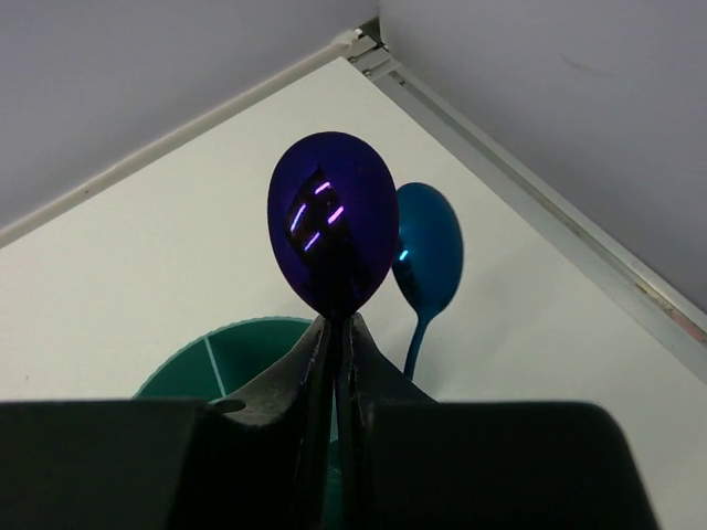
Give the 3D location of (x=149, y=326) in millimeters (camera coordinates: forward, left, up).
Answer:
(334, 158, -45)

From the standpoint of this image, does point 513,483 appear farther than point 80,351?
No

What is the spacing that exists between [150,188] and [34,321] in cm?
14.9

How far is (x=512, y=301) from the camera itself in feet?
0.976

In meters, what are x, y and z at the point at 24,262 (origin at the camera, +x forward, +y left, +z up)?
(0.389, 0.299, 0.005)

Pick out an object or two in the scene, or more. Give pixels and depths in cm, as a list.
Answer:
- dark blue spoon [333,226]: 12.4 cm
- cup [222,353]: 21.0 cm

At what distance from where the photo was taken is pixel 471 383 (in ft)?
0.904

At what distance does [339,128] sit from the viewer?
15.98 inches

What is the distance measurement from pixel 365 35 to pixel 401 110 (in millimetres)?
146

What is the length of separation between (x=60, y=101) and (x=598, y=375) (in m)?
0.477

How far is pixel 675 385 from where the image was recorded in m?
0.256

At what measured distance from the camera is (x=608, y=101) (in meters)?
0.286

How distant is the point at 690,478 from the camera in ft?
0.764

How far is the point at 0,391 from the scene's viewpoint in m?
0.327

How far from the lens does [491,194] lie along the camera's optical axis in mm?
343

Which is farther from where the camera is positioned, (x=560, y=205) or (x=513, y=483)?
(x=560, y=205)

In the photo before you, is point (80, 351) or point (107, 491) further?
point (80, 351)

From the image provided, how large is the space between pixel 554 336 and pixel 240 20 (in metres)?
0.393
